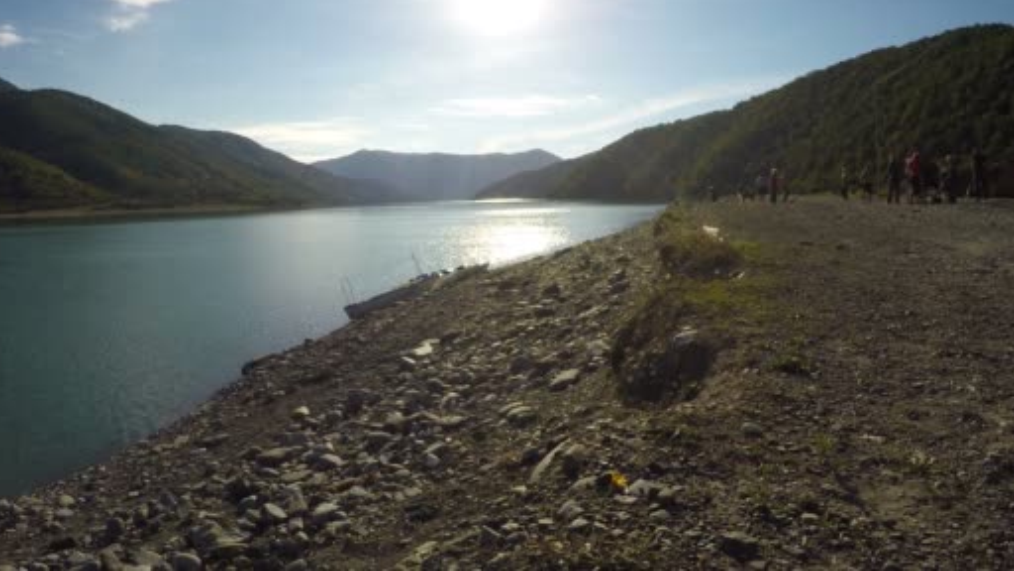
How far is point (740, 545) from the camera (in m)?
5.730
